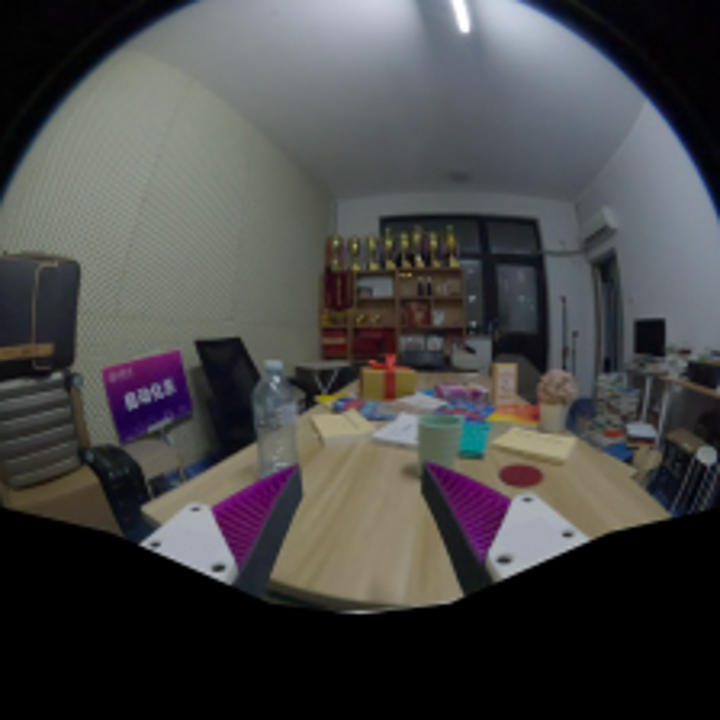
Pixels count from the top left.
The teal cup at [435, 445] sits forty-six centimetres from the camera.
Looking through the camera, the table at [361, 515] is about thirty-nine centimetres away.
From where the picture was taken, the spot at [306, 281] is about three hundred thirty-three centimetres away.
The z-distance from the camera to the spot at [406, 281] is three hundred sixty-three centimetres.
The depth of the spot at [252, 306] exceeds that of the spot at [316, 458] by one hundred seventy-seven centimetres.
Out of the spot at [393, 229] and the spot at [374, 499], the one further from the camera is the spot at [393, 229].
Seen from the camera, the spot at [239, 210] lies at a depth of two hundred centimetres.
